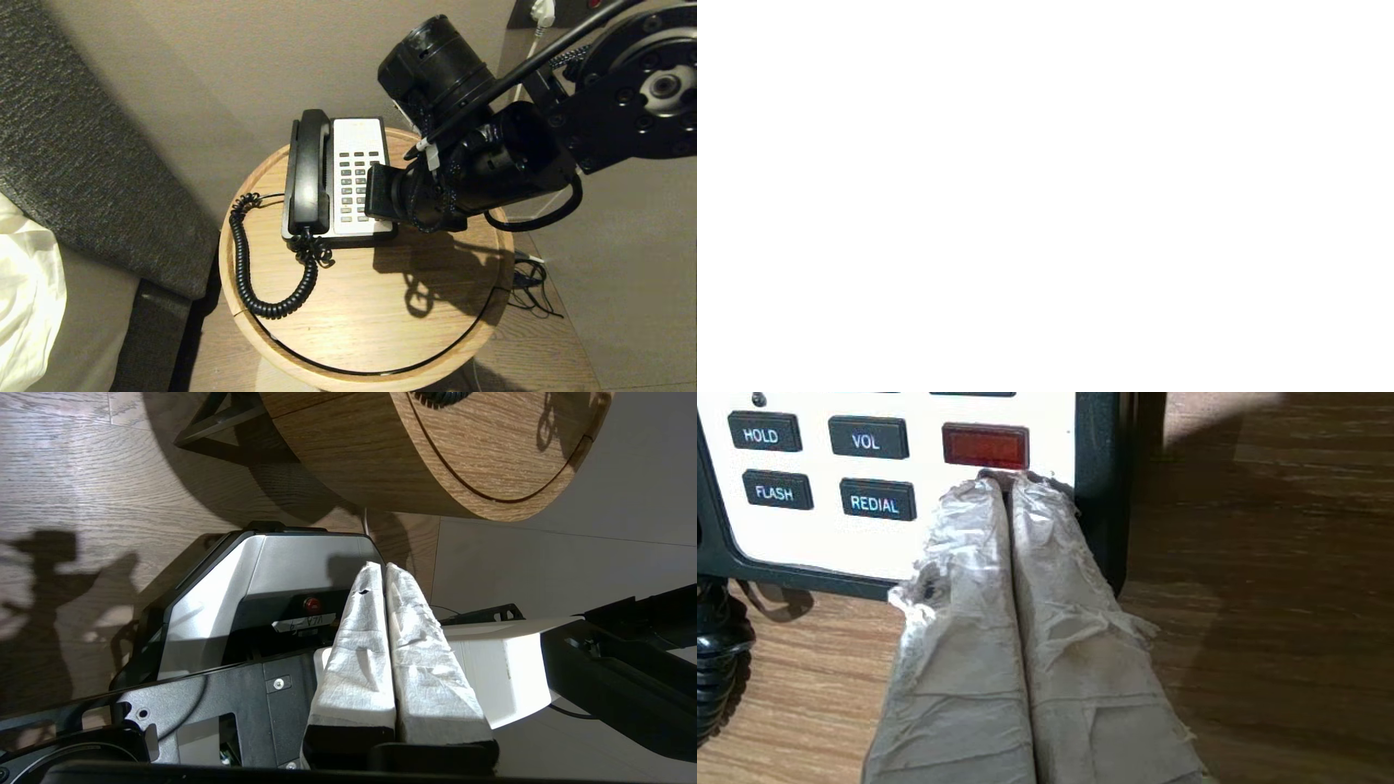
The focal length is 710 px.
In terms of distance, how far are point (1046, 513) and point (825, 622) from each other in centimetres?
9.7

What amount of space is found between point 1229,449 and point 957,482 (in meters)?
0.055

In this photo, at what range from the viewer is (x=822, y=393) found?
122 mm

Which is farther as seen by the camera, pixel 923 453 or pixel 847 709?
pixel 847 709

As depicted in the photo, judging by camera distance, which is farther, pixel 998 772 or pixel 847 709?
pixel 847 709

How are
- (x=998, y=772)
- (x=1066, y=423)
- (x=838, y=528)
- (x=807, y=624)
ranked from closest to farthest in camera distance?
(x=998, y=772)
(x=1066, y=423)
(x=838, y=528)
(x=807, y=624)

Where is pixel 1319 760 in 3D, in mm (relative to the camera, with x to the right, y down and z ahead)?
(62, 39, 175)

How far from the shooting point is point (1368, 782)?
0.572ft

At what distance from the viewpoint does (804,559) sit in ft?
0.485

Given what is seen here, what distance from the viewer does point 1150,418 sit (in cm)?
14.5

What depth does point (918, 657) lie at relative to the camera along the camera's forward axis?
0.301 feet

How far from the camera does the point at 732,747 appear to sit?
22.3cm

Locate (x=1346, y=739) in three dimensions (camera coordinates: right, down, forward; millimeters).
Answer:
(66, 33, 170)

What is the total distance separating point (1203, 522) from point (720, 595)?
0.382ft

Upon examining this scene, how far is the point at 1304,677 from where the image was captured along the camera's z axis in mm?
166

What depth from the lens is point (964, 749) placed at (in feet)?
0.263

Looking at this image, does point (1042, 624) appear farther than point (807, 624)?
No

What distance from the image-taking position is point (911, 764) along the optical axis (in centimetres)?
7.9

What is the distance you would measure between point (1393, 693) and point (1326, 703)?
0.043 ft

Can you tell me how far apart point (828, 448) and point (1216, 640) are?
0.096 metres

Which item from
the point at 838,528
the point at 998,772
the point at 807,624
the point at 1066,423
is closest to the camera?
the point at 998,772

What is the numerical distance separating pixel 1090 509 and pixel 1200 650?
0.059 meters

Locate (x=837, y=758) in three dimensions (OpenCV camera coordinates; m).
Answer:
(-0.064, 0.052, 0.212)
